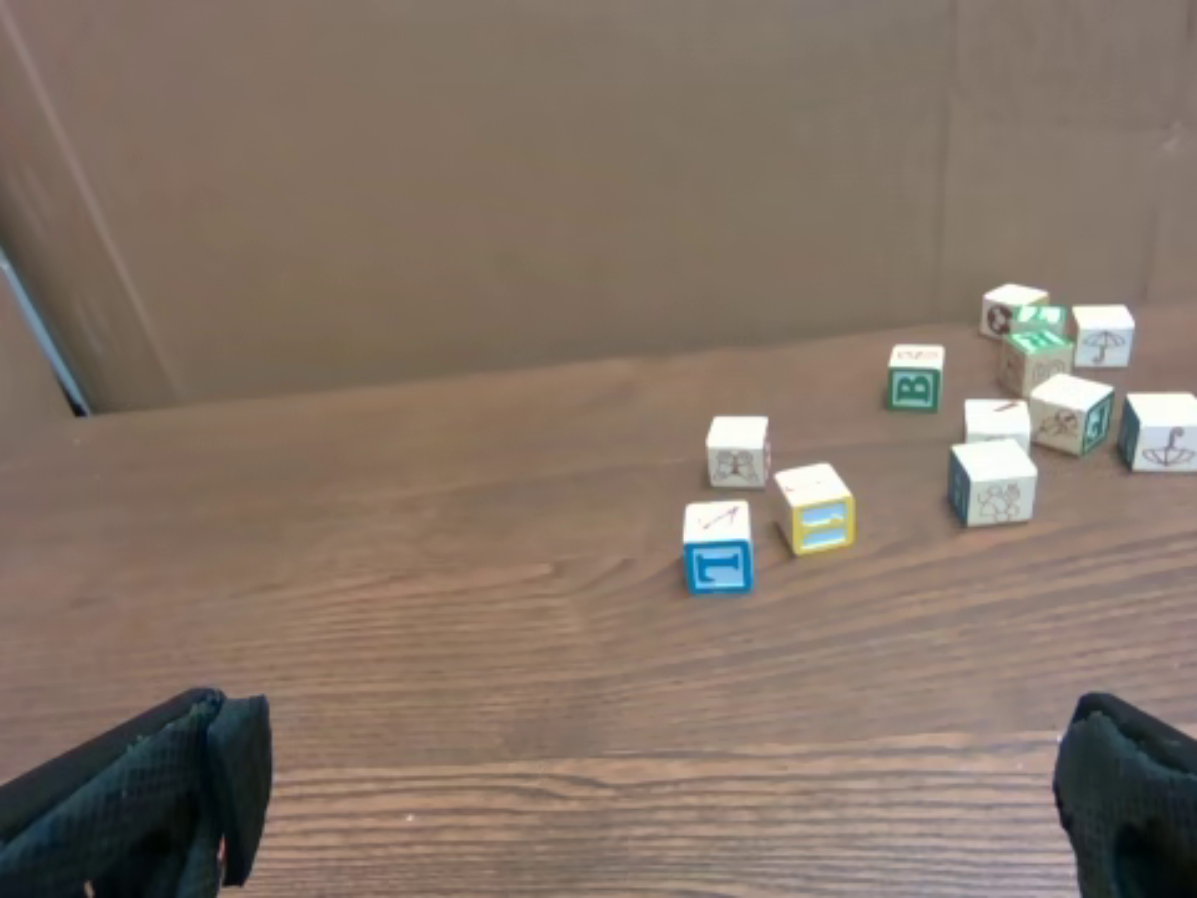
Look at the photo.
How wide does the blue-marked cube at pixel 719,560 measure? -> ~1.2 inches.
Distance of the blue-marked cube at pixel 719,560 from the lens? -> ~14.4 inches.
